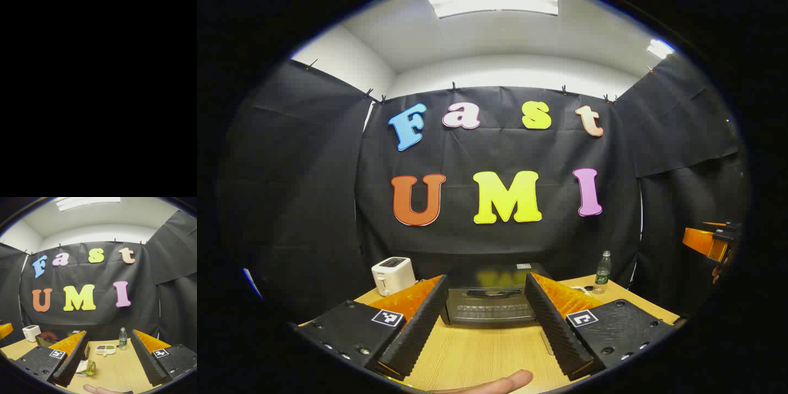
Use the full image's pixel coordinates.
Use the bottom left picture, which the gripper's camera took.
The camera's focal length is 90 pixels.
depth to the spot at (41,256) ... 92.2 centimetres
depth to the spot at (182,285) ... 46.6 centimetres
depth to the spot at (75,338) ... 11.4 centimetres
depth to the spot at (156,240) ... 66.2 centimetres
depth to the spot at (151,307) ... 84.4 centimetres
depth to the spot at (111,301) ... 91.3 centimetres
